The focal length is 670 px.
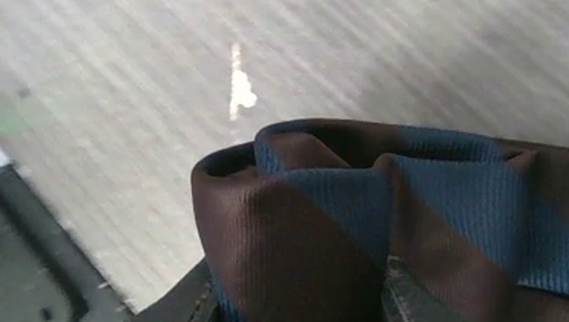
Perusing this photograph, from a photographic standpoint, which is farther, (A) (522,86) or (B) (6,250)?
(B) (6,250)

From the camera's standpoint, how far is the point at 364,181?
0.411ft

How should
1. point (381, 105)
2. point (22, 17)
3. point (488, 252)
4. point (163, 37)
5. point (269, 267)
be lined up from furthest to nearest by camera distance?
1. point (22, 17)
2. point (163, 37)
3. point (381, 105)
4. point (488, 252)
5. point (269, 267)

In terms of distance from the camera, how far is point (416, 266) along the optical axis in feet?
0.487

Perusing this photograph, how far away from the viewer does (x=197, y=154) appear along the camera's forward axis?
22.3cm

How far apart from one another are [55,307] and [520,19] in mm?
202

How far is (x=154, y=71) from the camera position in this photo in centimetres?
22.8

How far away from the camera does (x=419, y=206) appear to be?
0.498 feet

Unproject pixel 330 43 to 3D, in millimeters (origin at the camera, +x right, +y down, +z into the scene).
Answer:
(14, -33, 191)

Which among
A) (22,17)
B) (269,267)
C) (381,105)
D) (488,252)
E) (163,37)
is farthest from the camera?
(22,17)

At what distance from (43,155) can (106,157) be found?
0.035 metres

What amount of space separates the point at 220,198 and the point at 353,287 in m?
0.029

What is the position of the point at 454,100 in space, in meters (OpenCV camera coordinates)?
(0.045, -0.016, 0.173)

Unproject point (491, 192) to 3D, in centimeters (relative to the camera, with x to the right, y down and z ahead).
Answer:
(5.0, 0.8, 15.6)

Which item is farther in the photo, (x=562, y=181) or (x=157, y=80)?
(x=157, y=80)

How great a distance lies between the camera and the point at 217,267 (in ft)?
0.388

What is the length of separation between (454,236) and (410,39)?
56 millimetres

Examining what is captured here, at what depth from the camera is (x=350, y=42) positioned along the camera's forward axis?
18.7 cm

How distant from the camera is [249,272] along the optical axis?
0.375ft

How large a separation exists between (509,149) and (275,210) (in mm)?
75

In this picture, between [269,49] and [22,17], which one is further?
[22,17]

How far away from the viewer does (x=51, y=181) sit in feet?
0.873

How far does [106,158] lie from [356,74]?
10.7cm
